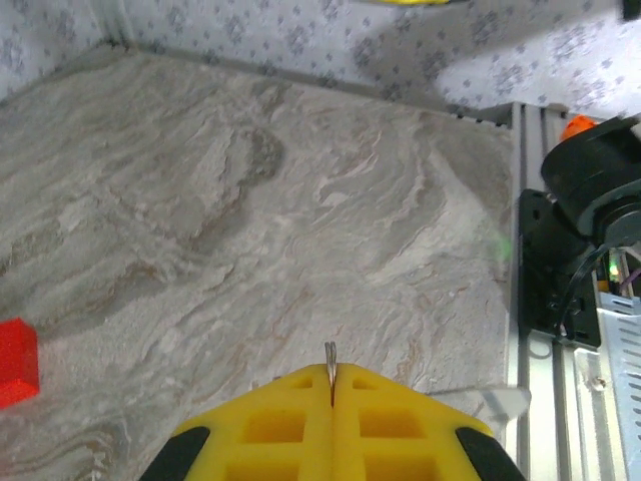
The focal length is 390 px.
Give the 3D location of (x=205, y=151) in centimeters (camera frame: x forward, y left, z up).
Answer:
(51.1, 15.6, 11.7)

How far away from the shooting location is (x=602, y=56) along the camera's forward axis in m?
0.536

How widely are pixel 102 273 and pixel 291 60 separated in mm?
492

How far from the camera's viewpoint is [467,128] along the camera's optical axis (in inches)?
22.37

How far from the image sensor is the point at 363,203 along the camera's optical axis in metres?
0.461

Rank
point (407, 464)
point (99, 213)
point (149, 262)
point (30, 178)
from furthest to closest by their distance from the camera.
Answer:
point (30, 178) > point (99, 213) > point (149, 262) > point (407, 464)

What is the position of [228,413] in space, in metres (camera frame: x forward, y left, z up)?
(0.069, 0.017, -0.030)

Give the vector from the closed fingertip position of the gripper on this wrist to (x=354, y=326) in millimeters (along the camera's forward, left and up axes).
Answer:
(267, -25, -43)

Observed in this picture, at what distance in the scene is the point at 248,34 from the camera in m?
0.681

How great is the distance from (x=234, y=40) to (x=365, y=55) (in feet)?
0.784

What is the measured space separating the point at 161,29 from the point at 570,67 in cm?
69.4

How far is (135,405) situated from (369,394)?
301 mm

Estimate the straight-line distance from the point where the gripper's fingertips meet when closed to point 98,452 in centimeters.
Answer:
28.4

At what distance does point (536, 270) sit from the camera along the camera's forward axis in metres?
0.395

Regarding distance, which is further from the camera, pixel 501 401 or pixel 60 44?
pixel 60 44

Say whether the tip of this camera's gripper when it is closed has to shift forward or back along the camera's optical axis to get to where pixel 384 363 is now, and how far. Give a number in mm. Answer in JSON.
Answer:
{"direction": "forward", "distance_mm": 246}

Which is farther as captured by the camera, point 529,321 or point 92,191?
point 92,191

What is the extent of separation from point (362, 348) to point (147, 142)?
39.0 cm

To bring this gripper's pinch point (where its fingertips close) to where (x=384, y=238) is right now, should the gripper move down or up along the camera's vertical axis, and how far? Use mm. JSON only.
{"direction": "up", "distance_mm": 38}

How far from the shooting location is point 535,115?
596 mm

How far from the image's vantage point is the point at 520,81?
594 mm

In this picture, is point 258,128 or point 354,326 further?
point 258,128

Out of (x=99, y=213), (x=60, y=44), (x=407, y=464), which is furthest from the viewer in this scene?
(x=60, y=44)

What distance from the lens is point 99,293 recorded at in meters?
0.372

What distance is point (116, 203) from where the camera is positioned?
0.447 m

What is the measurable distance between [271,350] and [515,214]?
32.0 centimetres

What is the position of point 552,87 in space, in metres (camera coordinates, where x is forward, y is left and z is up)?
(0.585, -0.341, 0.231)
